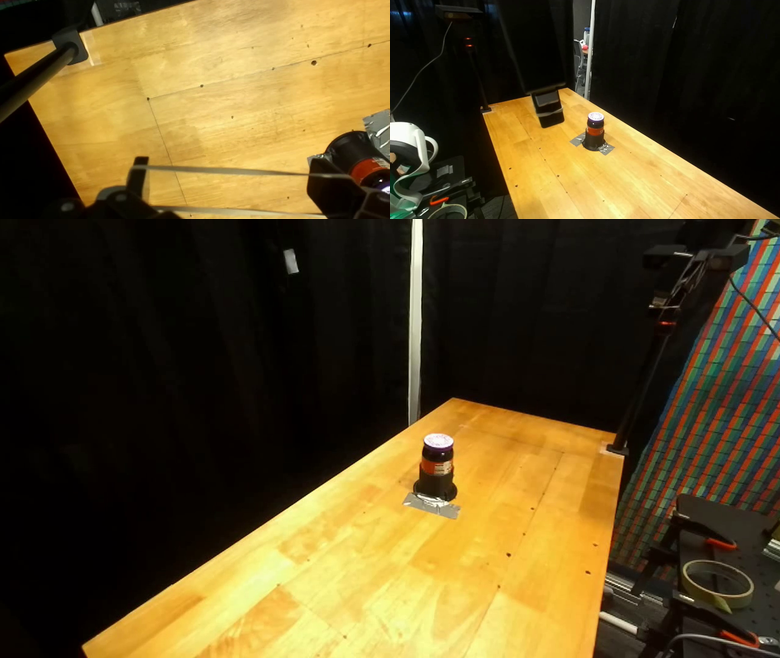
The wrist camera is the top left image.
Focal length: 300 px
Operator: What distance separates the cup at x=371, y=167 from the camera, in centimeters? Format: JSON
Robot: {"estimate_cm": 53.2}
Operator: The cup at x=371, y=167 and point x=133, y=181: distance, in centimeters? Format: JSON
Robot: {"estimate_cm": 52.7}
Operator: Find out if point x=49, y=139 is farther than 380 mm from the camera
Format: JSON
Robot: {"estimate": true}
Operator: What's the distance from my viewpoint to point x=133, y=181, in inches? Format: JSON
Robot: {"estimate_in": 5.0}
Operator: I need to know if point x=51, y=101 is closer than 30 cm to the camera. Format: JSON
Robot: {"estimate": false}
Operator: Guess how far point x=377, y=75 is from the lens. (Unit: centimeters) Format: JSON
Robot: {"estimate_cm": 56.4}
